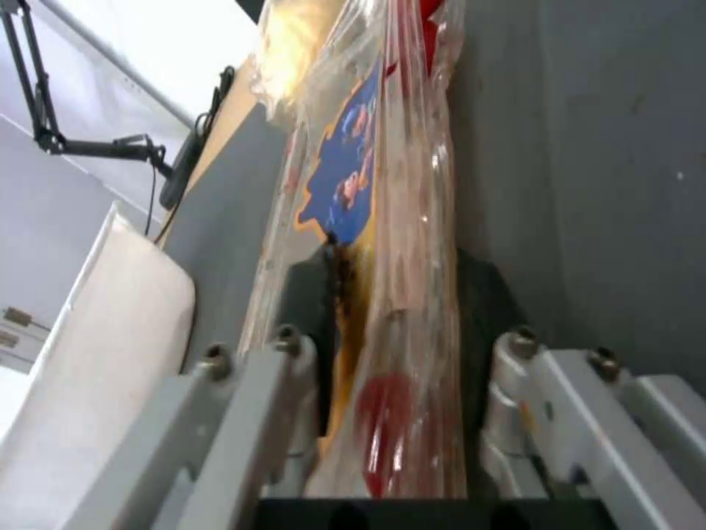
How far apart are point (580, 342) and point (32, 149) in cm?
138.9

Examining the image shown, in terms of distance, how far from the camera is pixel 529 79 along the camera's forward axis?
0.466 ft

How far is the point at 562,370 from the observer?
0.229ft

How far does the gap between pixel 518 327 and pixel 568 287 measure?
0.093ft

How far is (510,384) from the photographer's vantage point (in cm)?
8.1

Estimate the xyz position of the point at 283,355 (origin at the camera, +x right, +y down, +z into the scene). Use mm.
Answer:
(-15, 15, 77)

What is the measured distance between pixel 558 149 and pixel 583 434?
0.277 feet

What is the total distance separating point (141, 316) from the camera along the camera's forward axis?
0.929 ft

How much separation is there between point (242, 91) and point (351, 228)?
1.890ft

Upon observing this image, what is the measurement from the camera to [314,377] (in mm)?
85

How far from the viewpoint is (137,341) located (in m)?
0.28

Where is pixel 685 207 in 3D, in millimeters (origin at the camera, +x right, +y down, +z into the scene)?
(83, -11, 89)

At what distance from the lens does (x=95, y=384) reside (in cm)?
24.9

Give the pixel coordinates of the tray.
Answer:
[396,148]

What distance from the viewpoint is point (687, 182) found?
0.297ft

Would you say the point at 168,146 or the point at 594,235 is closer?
the point at 594,235

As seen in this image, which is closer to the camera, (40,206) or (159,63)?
(159,63)
